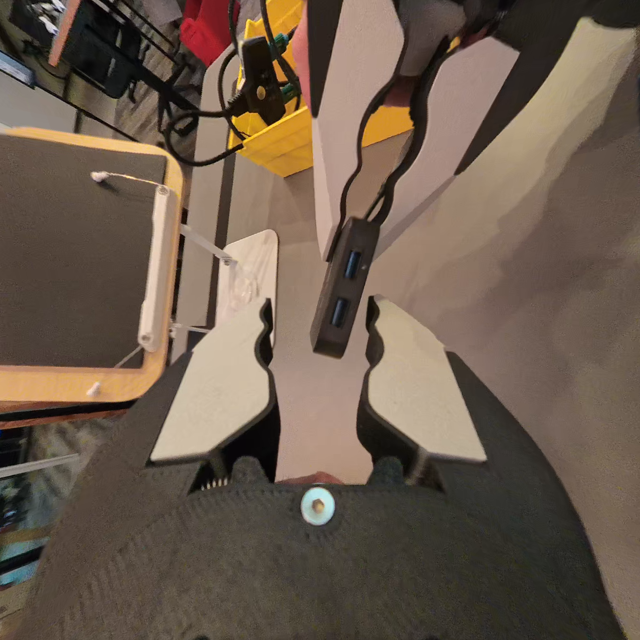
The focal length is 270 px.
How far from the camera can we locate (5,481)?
4.567m

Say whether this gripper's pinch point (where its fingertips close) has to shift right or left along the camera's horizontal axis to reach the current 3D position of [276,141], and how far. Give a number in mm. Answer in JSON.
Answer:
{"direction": "left", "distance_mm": 60}

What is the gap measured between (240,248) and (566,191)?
473mm

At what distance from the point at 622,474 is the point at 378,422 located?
0.873 feet

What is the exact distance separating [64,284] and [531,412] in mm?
523

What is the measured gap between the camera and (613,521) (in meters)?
0.201

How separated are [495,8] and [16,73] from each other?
3452 millimetres

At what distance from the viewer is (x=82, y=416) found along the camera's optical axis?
2.099 meters

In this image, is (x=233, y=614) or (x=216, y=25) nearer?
(x=233, y=614)

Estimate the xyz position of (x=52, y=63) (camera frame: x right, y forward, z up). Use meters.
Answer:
(-1.791, 1.796, 1.718)

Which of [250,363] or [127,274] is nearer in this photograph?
[250,363]

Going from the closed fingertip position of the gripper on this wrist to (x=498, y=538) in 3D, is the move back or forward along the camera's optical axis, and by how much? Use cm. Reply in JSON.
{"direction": "back", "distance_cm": 9.8}

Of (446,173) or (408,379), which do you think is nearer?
(408,379)

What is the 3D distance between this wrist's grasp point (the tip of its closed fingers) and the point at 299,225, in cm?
33.3

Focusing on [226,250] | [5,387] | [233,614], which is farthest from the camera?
[226,250]

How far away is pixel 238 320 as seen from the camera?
0.106 metres

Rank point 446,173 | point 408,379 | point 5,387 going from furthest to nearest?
1. point 5,387
2. point 446,173
3. point 408,379

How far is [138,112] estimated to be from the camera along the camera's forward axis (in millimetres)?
3381

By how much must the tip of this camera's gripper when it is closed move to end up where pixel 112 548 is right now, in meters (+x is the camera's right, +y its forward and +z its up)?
(-0.036, -0.096, -0.050)

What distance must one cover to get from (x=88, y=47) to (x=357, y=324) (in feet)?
10.372

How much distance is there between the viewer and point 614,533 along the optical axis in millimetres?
200

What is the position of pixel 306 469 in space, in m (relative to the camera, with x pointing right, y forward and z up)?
(-0.019, 0.375, -0.209)

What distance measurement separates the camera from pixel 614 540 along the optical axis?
200mm

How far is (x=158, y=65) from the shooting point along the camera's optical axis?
10.255 feet

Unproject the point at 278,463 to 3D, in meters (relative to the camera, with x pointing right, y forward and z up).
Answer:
(-0.063, 0.408, -0.218)

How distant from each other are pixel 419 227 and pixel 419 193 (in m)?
0.216

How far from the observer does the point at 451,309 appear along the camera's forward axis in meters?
0.287
